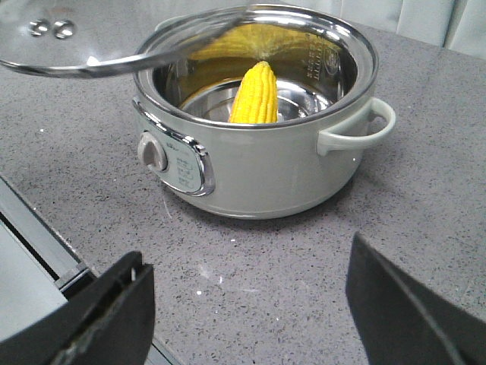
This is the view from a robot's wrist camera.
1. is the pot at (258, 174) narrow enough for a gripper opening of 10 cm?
No
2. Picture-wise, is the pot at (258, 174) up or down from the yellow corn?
Down
